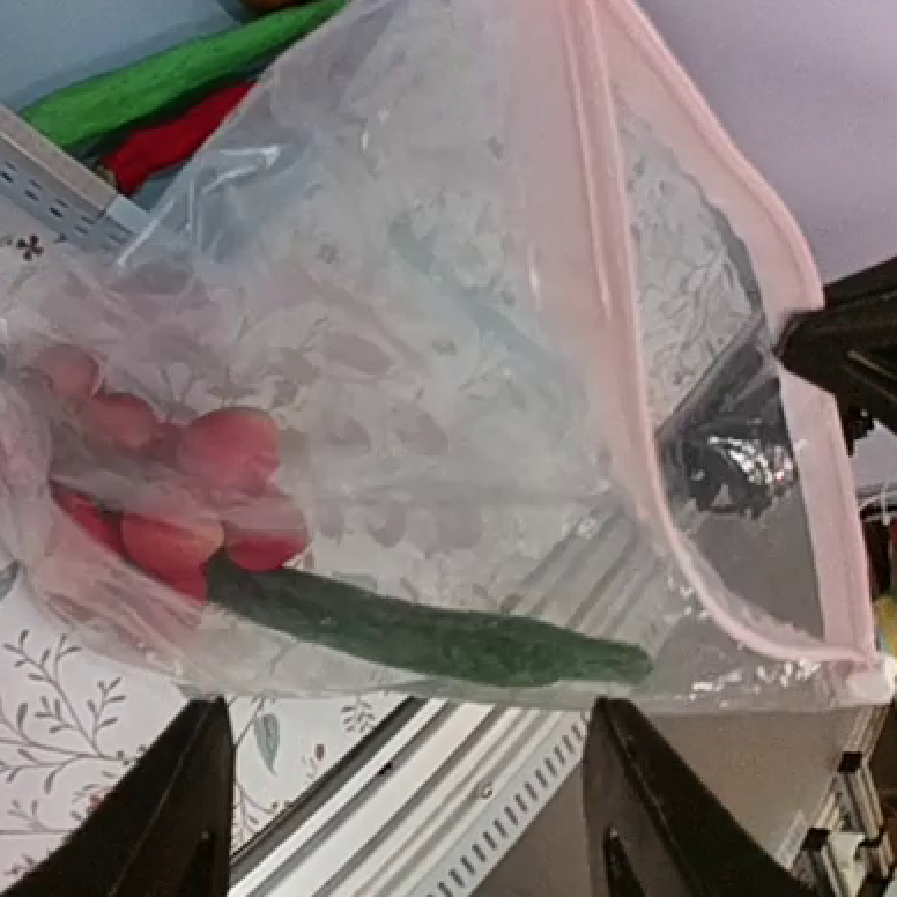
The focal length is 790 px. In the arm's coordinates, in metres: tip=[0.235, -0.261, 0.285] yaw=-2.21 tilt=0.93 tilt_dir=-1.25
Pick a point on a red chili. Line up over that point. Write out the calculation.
Red chili: at (160, 149)
Going straight down, the gripper lands at: (25, 591)
Error right in the picture ≈ 0.041 m
Error up in the picture ≈ 0.218 m
Picture right, in the arm's axes = (cos(yaw), sin(yaw)) = (cos(-2.21), sin(-2.21)) = (-0.597, -0.803)
Picture up, in the arm's axes = (-sin(yaw), cos(yaw)) = (0.803, -0.597)
Move = error right × picture right + error up × picture up = 0.041 × (-0.597, -0.803) + 0.218 × (0.803, -0.597) = (0.151, -0.163) m
Goal = tip + move = (0.235, -0.261) + (0.151, -0.163) = (0.386, -0.424) m
Distance to move = √(0.151² + (-0.163)²) = 0.222 m
Lined up to begin with (within 0.02 m)? 0.222 ≥ 0.02, so no
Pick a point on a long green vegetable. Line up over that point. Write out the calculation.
Long green vegetable: at (98, 105)
Going straight down, the gripper lands at: (25, 591)
Error right in the picture ≈ 0.003 m
Error up in the picture ≈ 0.225 m
Picture right, in the arm's axes = (cos(yaw), sin(yaw)) = (cos(-2.21), sin(-2.21)) = (-0.597, -0.803)
Picture up, in the arm's axes = (-sin(yaw), cos(yaw)) = (0.803, -0.597)
Move = error right × picture right + error up × picture up = 0.003 × (-0.597, -0.803) + 0.225 × (0.803, -0.597) = (0.179, -0.137) m
Goal = tip + move = (0.235, -0.261) + (0.179, -0.137) = (0.414, -0.398) m
Distance to move = √(0.179² + (-0.137)²) = 0.225 m
Lined up to begin with (within 0.02 m)? 0.225 ≥ 0.02, so no
